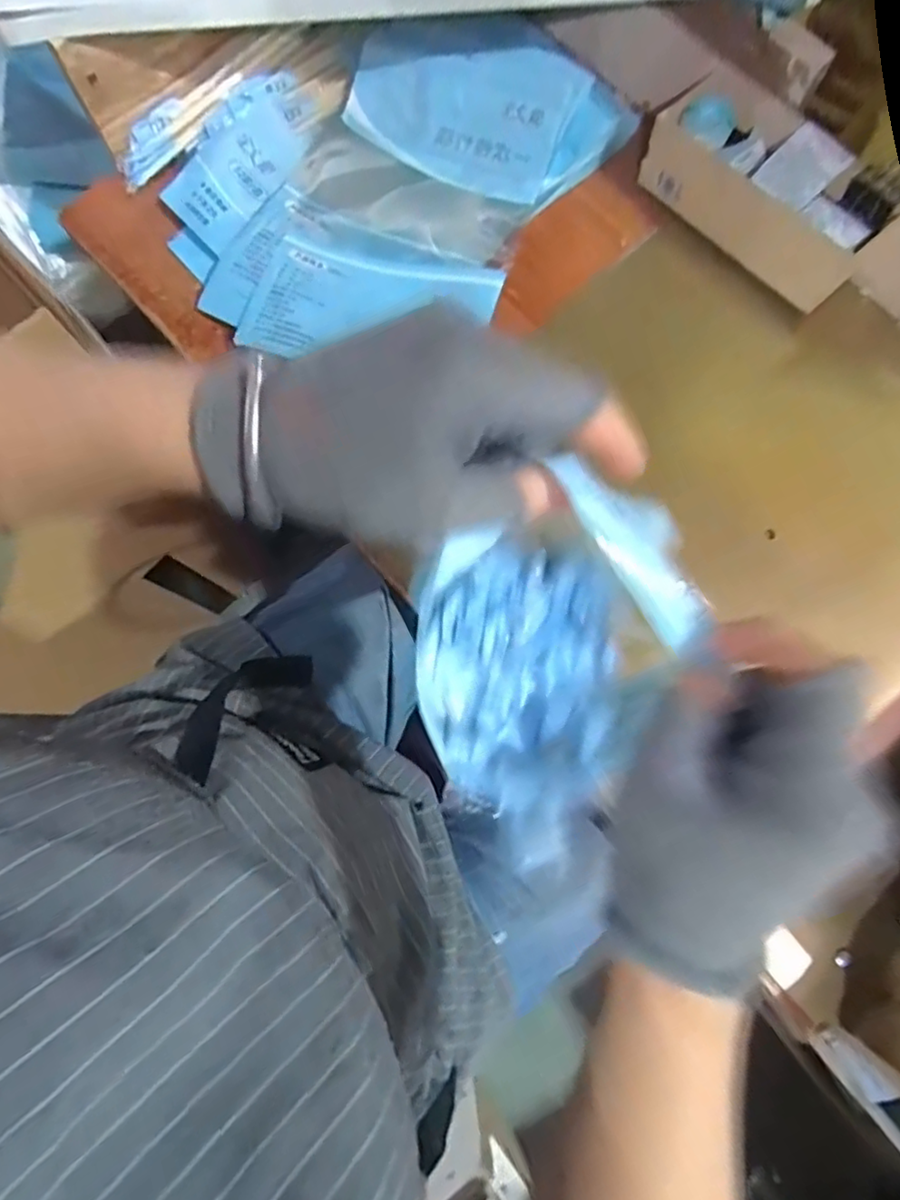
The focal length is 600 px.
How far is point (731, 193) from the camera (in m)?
0.50
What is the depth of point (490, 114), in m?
0.53
